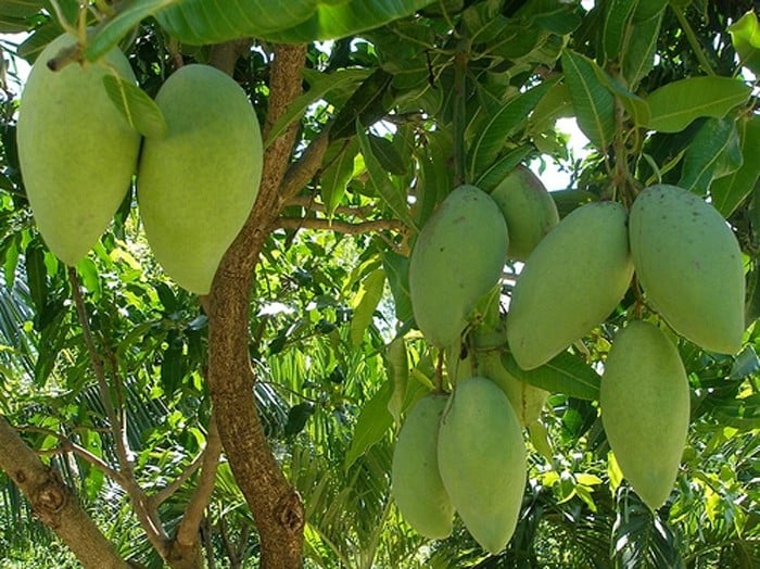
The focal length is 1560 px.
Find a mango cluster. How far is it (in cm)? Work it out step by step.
Position in the image: (549, 327)
Opposite edges: (396, 496), (703, 200)
Span in the image = √((703 - 396)² + (496 - 200)²) = 426 px
Real span ≈ 31.2 cm
Distance = focal length · real span / span in the image = 1560 · 31.2 / 426 = 114.3 cm
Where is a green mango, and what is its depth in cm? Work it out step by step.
Position in the image: (75, 150)
Opposite edges: (73, 37), (75, 263)
Span in the image = √((75 - 73)² + (263 - 37)²) = 226 px
Real span ≈ 15.4 cm
Distance = focal length · real span / span in the image = 1560 · 15.4 / 226 = 106.3 cm
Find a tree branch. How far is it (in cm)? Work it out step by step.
Position in the image: (118, 432)
Opposite edges: (68, 269), (162, 556)
Span in the image = √((162 - 68)² + (556 - 269)²) = 302 px
Real span ≈ 40.1 cm
Distance = focal length · real span / span in the image = 1560 · 40.1 / 302 = 207.1 cm
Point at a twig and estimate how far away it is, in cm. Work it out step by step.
Position in the image: (201, 489)
Opposite edges: (185, 545), (213, 414)
Span in the image = √((213 - 185)² + (545 - 414)²) = 134 px
Real span ≈ 17.4 cm
Distance = focal length · real span / span in the image = 1560 · 17.4 / 134 = 202.6 cm
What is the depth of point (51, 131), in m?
1.05
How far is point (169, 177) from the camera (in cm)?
106.0
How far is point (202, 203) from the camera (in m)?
1.06
